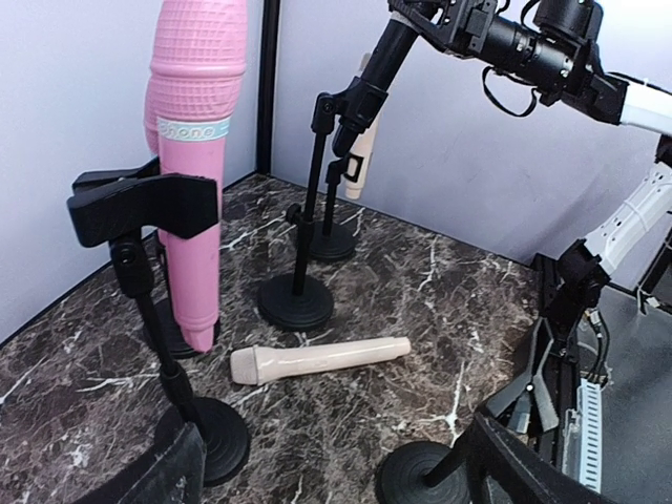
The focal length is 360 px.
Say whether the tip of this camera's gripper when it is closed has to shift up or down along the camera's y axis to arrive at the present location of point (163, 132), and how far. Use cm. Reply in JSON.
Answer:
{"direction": "up", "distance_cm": 11.0}

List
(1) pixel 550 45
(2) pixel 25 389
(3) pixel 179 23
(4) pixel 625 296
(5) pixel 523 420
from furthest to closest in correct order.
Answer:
(4) pixel 625 296 → (2) pixel 25 389 → (1) pixel 550 45 → (5) pixel 523 420 → (3) pixel 179 23

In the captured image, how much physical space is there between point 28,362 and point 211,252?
43.0 cm

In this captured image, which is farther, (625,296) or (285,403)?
(625,296)

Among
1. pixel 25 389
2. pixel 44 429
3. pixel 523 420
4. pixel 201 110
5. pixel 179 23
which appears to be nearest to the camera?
pixel 179 23

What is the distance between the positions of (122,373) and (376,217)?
0.574m

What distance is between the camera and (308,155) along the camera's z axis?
88.5 cm

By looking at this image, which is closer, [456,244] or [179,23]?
[179,23]

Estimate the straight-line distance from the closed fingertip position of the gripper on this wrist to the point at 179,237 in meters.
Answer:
0.138

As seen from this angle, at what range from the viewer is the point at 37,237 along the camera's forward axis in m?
0.431

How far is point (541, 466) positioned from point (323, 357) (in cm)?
38.4

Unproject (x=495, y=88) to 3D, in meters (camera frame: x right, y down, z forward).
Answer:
(0.330, -0.324, 0.606)

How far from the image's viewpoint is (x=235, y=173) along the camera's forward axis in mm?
873

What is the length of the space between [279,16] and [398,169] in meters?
0.465

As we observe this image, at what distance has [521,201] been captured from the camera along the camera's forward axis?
2.278 ft

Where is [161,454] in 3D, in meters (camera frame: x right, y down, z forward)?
(-0.040, 0.048, 0.071)

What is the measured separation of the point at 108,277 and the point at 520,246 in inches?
33.07

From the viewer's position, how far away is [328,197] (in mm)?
607

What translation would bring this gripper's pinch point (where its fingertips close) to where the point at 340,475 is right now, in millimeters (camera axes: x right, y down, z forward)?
(12, 184, 245)

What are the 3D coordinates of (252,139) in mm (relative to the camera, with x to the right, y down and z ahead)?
(-191, -292, 877)

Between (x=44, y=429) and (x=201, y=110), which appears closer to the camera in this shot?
(x=201, y=110)

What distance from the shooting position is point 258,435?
14.42 inches

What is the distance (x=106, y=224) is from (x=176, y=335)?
328mm

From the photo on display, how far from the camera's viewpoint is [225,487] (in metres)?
0.310

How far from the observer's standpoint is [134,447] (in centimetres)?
32.5

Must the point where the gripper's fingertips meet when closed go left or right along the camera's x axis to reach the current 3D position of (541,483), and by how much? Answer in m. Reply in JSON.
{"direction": "right", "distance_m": 0.041}

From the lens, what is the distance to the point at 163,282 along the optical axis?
54.3cm
